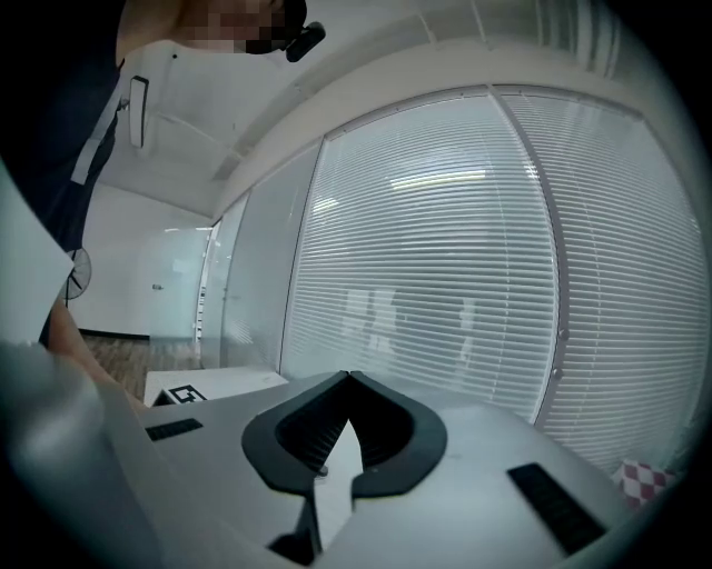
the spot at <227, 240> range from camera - 57.1 inches
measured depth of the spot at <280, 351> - 29.6 inches
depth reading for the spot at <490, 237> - 15.3 inches
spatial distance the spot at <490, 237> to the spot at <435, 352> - 14.3 inches
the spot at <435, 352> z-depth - 16.9 inches
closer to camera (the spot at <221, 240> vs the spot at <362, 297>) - the spot at <362, 297>
